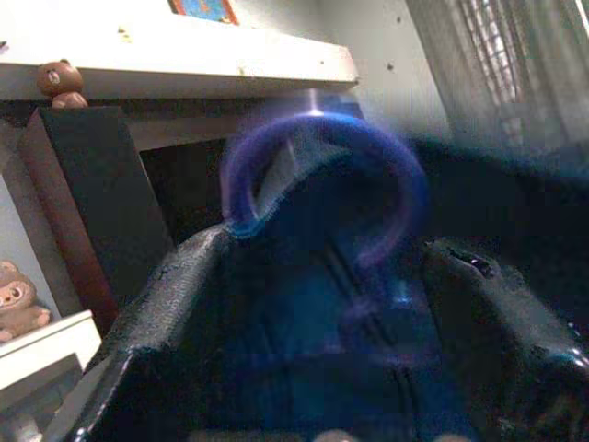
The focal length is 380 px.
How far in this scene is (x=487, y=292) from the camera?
71 mm

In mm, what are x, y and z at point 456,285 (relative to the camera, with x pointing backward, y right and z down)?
(-80, 34, 14)

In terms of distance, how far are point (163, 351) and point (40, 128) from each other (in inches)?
45.22

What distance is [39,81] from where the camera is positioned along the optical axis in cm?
103.4

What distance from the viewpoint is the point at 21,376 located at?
0.86 meters

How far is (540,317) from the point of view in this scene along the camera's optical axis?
64mm

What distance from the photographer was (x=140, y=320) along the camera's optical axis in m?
0.06

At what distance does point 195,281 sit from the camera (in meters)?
0.07

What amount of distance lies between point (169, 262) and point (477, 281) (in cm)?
6.3

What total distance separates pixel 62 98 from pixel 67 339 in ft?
2.12

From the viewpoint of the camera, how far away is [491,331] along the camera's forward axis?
6.8 cm

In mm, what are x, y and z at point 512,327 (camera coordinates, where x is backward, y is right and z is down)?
(-63, 36, 18)

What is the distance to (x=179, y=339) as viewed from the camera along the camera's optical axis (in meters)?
0.06

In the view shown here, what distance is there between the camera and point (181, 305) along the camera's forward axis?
6.5 cm

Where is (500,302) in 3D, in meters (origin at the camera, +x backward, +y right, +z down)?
(-0.068, 0.037, 0.015)
